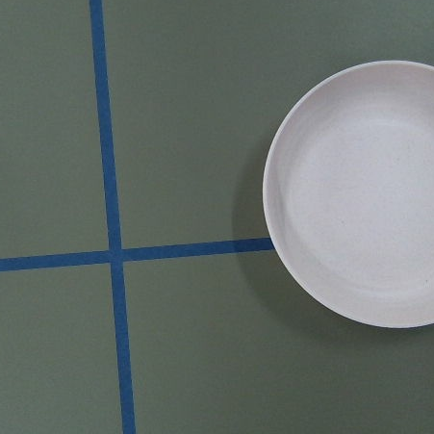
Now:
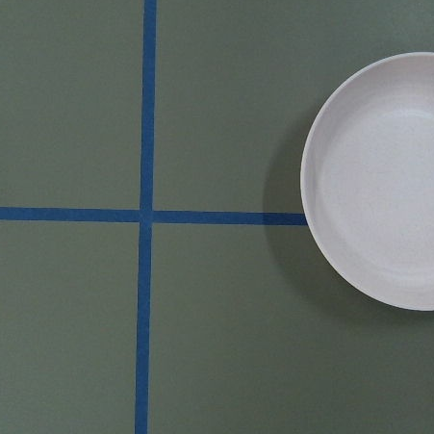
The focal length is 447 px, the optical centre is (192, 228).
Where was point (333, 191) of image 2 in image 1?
[302, 212]
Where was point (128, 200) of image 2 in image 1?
[97, 242]
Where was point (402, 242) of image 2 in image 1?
[380, 257]
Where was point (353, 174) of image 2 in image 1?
[322, 192]
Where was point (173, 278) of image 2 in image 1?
[149, 316]
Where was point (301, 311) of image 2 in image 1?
[283, 337]
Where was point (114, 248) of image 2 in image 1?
[87, 291]
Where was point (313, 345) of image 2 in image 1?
[299, 371]
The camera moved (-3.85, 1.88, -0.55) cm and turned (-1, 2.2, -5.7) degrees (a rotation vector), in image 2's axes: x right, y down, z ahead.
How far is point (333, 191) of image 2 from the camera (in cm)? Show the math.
Same point in image 1: (302, 212)
Lens distortion: small
Without the rotation = (302, 212) rotated by (1, -2.2, 5.7) degrees = (285, 214)
Parallax in x = 285 − 333 = -48 px
Pixels from centre = 285 − 192 = 93 px
Depth = (focal length × move right − pixels from centre × move ahead) ÷ parallax = (447 × (-3.85) − 93 × (-0.55)) ÷ (-48) = (-1720.95 − (-51.15)) ÷ (-48) = -1669.8 ÷ (-48) = 34.8 cm
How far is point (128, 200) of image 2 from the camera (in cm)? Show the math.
Same point in image 1: (97, 242)
Lens distortion: small
Without the rotation = (97, 242) rotated by (1, -2.2, 5.7) degrees = (78, 224)
Parallax in x = 78 − 128 = -50 px
Pixels from centre = 78 − 192 = -114 px
Depth = (focal length × move right − pixels from centre × move ahead) ÷ parallax = (447 × (-3.85) − (-114) × (-0.55)) ÷ (-50) = (-1720.95 − 62.7) ÷ (-50) = -1783.65 ÷ (-50) = 35.7 cm
